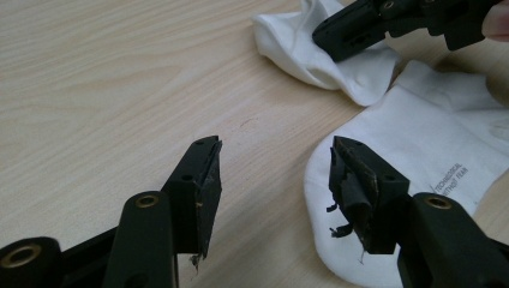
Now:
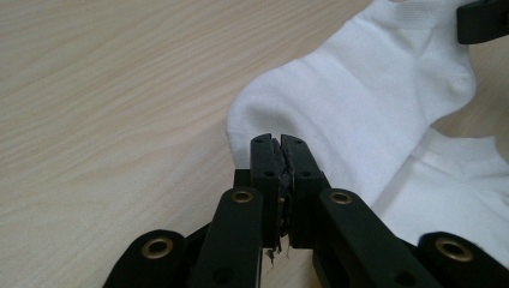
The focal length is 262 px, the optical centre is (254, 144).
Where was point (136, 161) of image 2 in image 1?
[128, 78]
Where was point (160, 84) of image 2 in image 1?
[155, 17]
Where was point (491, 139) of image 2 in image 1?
[483, 82]
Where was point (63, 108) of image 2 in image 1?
[59, 31]
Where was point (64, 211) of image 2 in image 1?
[56, 115]
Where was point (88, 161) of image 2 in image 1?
[81, 76]
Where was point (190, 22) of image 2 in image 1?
out of view
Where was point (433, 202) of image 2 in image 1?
[421, 130]
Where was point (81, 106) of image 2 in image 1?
[77, 30]
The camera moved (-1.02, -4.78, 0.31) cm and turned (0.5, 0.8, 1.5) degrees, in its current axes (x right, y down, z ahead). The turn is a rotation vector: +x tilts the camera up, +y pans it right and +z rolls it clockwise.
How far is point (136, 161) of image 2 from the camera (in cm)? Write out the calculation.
In image 1: (128, 78)
Lens distortion: small
With the camera's turn undone = (128, 78) rotated by (-0.5, -0.8, -1.5) degrees = (122, 83)
Parallax in y = 83 − 161 = -78 px
Pixels from centre = 83 − 144 = -61 px
Depth = (focal length × move down − pixels from centre × move ahead) / parallax = (262 × (-4.78) − (-61) × 0.31) / (-78) = (-1252.36 − (-18.91)) / (-78) = -1233.45 / (-78) = 15.8 cm
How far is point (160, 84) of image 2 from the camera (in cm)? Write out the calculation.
In image 1: (155, 17)
Lens distortion: small
With the camera's turn undone = (155, 17) rotated by (-0.5, -0.8, -1.5) degrees = (148, 22)
Parallax in y = 22 − 84 = -62 px
Pixels from centre = 22 − 144 = -122 px
Depth = (focal length × move down − pixels from centre × move ahead) / parallax = (262 × (-4.78) − (-122) × 0.31) / (-62) = (-1252.36 − (-37.82)) / (-62) = -1214.54 / (-62) = 19.6 cm
